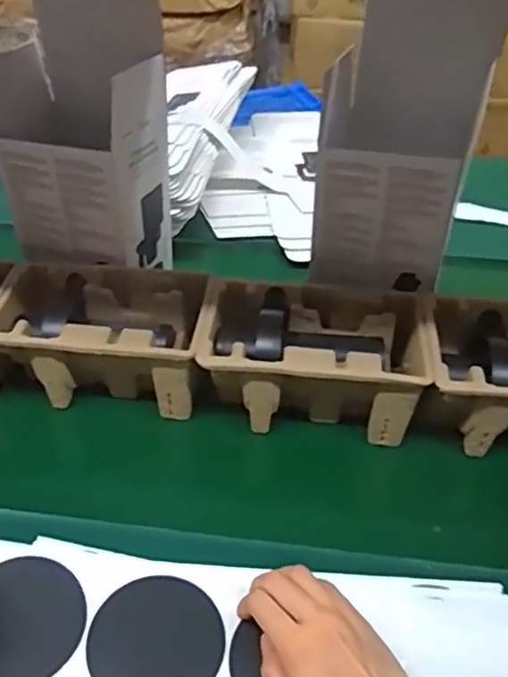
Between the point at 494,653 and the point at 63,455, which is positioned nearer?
the point at 494,653

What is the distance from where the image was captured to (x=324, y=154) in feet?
2.310

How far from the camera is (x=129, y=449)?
27.00 inches

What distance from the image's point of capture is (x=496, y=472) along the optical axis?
0.646 m

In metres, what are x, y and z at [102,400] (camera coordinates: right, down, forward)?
(-0.173, 0.071, 0.709)

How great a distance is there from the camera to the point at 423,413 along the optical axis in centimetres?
67.5

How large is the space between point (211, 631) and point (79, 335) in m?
0.325

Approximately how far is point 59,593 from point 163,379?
0.825 ft

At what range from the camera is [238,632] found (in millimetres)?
433

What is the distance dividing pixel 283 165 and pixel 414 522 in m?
0.730

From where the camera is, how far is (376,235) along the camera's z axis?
74.5 centimetres

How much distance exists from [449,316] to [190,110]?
2.019ft

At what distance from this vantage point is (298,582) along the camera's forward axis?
416mm

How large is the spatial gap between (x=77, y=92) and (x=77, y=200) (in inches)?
5.55

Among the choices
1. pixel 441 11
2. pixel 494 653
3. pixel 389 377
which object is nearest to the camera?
pixel 494 653

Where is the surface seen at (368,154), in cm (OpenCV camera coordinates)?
(12.1, -19.4, 69.7)

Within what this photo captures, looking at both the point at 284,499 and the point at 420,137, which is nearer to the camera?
the point at 284,499

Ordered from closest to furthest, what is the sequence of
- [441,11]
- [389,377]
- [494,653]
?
[494,653]
[389,377]
[441,11]

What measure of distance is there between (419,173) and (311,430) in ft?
0.967

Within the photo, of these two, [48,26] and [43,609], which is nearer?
[43,609]

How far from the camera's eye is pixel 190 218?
92.5 centimetres

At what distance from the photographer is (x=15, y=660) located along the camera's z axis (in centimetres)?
41.9

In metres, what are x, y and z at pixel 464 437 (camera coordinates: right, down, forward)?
(0.215, 0.103, 0.660)
